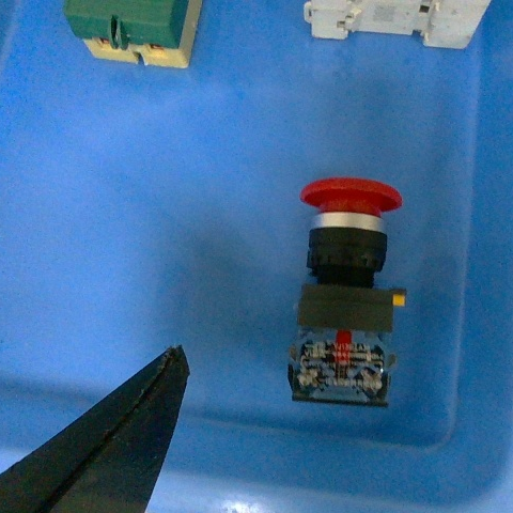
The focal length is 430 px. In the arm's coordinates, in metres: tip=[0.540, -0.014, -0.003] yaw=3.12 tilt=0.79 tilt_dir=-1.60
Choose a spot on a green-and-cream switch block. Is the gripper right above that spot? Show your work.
Green-and-cream switch block: pixel (134, 21)
Where the gripper would land: (336, 360)
Gap right in the picture ~ -0.082 m
Gap up in the picture ~ 0.128 m
Picture right, in the arm's axes = (cos(yaw), sin(yaw)) = (cos(3.12), sin(3.12)) = (-1.000, 0.022)
Picture up, in the arm's axes = (-sin(yaw), cos(yaw)) = (-0.022, -1.000)
Move = gap right * picture right + gap up * picture up = -0.082 * (-1.000, 0.022) + 0.128 * (-0.022, -1.000) = (0.079, -0.130) m
Goal = tip + move = (0.540, -0.014) + (0.079, -0.130) = (0.619, -0.144) m
Length of the move = sqrt(0.079**2 + (-0.130)**2) = 0.152 m
Lined up (within 0.02 m)? 0.152 >= 0.02, so no
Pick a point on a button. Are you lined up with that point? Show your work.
Button: pixel (346, 300)
Where the gripper would land: (336, 360)
Gap right in the picture ~ 0.003 m
Gap up in the picture ~ 0.019 m
Picture right, in the arm's axes = (cos(yaw), sin(yaw)) = (cos(3.12), sin(3.12)) = (-1.000, 0.022)
Picture up, in the arm's axes = (-sin(yaw), cos(yaw)) = (-0.022, -1.000)
Move = gap right * picture right + gap up * picture up = 0.003 * (-1.000, 0.022) + 0.019 * (-0.022, -1.000) = (-0.003, -0.019) m
Goal = tip + move = (0.540, -0.014) + (-0.003, -0.019) = (0.537, -0.033) m
Length of the move = sqrt((-0.003)**2 + (-0.019)**2) = 0.019 m
Lined up (within 0.02 m)? 0.019 < 0.02, so yes
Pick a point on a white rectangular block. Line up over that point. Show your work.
White rectangular block: pixel (394, 16)
Where the gripper would land: (336, 360)
Gap right in the picture ~ 0.026 m
Gap up in the picture ~ 0.151 m
Picture right, in the arm's axes = (cos(yaw), sin(yaw)) = (cos(3.12), sin(3.12)) = (-1.000, 0.022)
Picture up, in the arm's axes = (-sin(yaw), cos(yaw)) = (-0.022, -1.000)
Move = gap right * picture right + gap up * picture up = 0.026 * (-1.000, 0.022) + 0.151 * (-0.022, -1.000) = (-0.029, -0.150) m
Goal = tip + move = (0.540, -0.014) + (-0.029, -0.150) = (0.511, -0.164) m
Length of the move = sqrt((-0.029)**2 + (-0.150)**2) = 0.153 m
Lined up already (within 0.02 m)? 0.153 >= 0.02, so no
